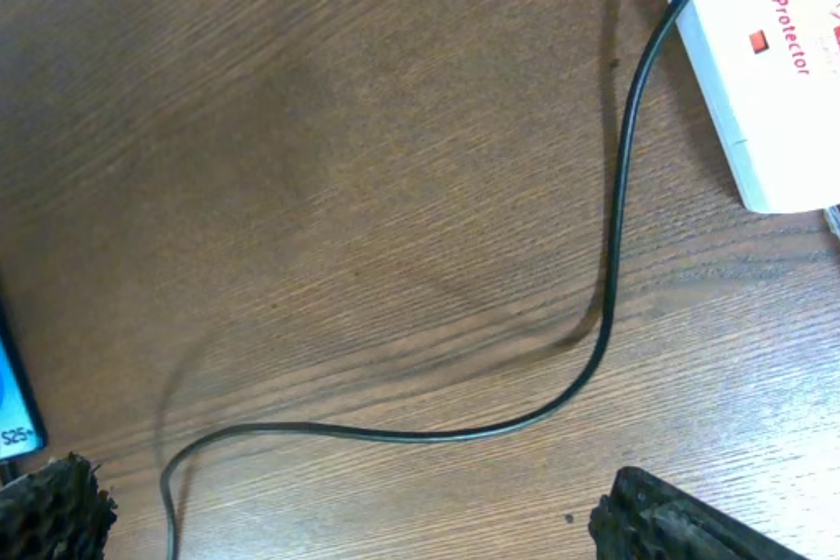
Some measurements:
- the white adapter located at (786,55) vertical alignment error from the gripper axis, hand camera: 7.1 cm up.
- the white adapter located at (786,55) forward offset from the gripper tips along the tool axis: 12.2 cm.
- the white adapter located at (786,55) left-right relation to gripper: Right.
